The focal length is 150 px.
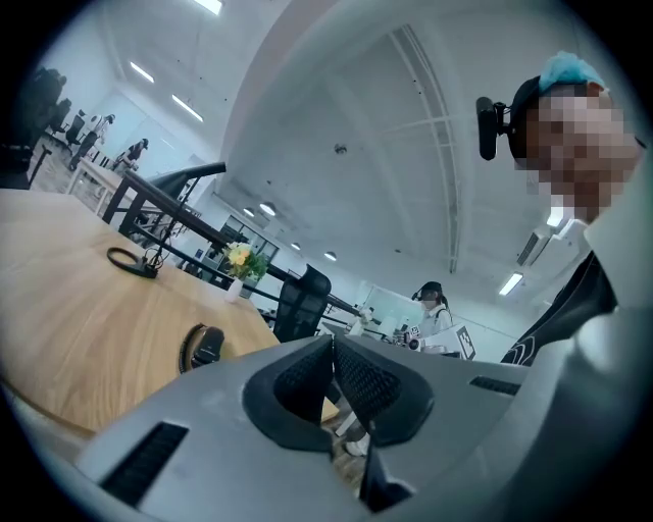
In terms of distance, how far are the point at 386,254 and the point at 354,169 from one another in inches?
122.88

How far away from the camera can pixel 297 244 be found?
6.238 meters

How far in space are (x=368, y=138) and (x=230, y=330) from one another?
112.50 inches

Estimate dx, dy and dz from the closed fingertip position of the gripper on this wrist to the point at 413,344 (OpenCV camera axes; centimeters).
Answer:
(12.5, 8.0, 9.7)

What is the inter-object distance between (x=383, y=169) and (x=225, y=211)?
221.43 inches

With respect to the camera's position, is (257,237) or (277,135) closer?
(277,135)

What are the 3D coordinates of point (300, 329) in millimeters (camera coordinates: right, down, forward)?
(-205, 500, 1030)

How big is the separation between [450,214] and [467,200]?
51.4cm

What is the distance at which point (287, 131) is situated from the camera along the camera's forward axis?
235.4cm

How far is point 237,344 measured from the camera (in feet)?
1.356

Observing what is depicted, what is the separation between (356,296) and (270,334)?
489.9 cm

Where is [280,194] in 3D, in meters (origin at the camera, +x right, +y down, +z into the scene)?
(-1.543, -2.077, 4.488)

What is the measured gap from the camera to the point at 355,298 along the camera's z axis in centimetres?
524.2

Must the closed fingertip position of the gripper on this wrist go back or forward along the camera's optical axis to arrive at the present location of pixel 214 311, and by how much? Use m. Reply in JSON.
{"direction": "forward", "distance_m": 0.390}

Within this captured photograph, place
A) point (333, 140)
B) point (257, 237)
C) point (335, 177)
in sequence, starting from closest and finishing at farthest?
point (333, 140), point (335, 177), point (257, 237)

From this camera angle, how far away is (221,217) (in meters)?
5.029

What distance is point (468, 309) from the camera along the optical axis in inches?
126.43

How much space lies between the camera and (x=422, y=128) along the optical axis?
1.490 m

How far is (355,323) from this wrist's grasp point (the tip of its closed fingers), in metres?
1.470

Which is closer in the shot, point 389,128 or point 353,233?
point 389,128

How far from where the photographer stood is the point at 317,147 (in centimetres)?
254.7

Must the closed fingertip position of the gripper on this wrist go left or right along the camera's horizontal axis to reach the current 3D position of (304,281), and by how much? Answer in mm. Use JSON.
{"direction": "left", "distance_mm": 178}

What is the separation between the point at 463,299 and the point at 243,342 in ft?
16.636

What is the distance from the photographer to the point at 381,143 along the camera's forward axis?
200.6cm

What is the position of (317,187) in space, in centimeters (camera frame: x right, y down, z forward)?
(-28.4, -183.2, 362.1)

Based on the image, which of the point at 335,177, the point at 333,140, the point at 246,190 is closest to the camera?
the point at 333,140

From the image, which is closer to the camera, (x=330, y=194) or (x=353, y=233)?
(x=330, y=194)
